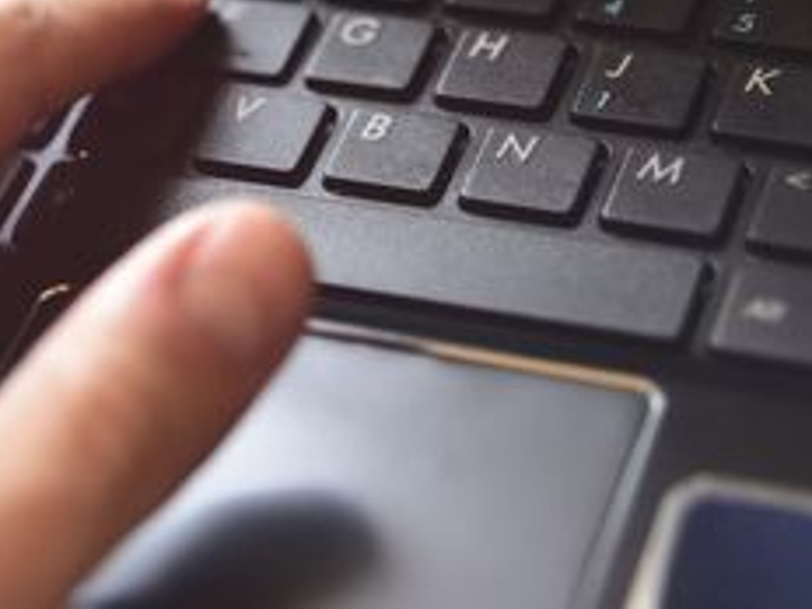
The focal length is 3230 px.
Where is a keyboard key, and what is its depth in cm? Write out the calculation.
Location: (488, 264)
Opposite edges: (166, 208), (691, 306)
Span in the image = √((691 - 166)² + (306 - 208)²) = 534 px
Physical span ≈ 7.0 cm
Distance from the camera = focal length × physical span / span in the image = 3230 × 7.0 / 534 = 42.3 cm
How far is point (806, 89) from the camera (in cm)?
43.6
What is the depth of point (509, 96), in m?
0.45
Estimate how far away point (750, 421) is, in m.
0.40
